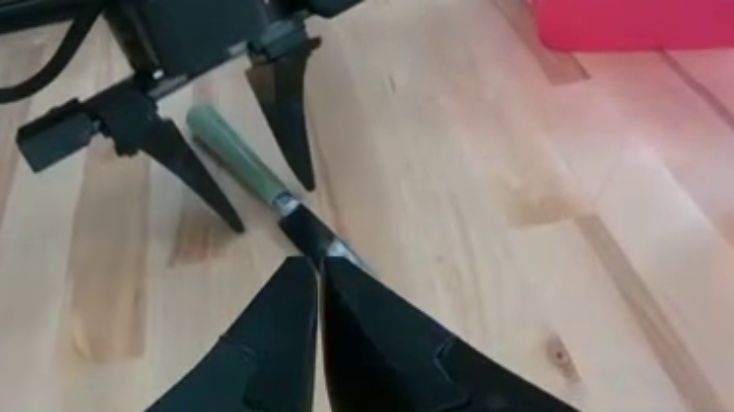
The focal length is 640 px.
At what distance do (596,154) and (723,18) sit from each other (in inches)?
4.65

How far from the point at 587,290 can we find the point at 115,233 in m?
0.230

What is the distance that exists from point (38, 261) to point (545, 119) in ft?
0.935

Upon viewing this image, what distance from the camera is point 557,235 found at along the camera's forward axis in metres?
0.317

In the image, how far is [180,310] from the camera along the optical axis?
29.6cm

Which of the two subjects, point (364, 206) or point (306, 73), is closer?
point (364, 206)

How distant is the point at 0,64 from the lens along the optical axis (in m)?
0.454

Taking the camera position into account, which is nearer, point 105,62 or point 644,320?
point 644,320

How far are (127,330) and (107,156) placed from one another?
0.131m

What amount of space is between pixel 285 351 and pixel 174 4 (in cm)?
19.8

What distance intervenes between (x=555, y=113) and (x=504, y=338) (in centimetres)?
15.1

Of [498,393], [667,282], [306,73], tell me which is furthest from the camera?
[306,73]

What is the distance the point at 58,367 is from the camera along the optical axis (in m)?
0.276

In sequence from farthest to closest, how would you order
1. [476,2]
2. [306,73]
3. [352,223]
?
[476,2]
[306,73]
[352,223]

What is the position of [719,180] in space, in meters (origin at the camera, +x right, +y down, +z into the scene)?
(0.166, -0.013, 0.336)

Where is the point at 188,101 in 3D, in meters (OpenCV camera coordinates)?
(-0.116, -0.068, 0.407)

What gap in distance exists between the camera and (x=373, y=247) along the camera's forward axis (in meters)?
0.317

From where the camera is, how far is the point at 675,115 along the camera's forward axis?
1.212 feet

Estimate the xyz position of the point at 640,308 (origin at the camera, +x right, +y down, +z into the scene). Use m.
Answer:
(0.111, 0.042, 0.289)

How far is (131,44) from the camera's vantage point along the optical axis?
0.877 feet

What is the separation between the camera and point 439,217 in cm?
32.8

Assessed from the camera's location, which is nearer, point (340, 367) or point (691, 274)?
point (340, 367)

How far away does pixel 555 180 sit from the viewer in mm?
341
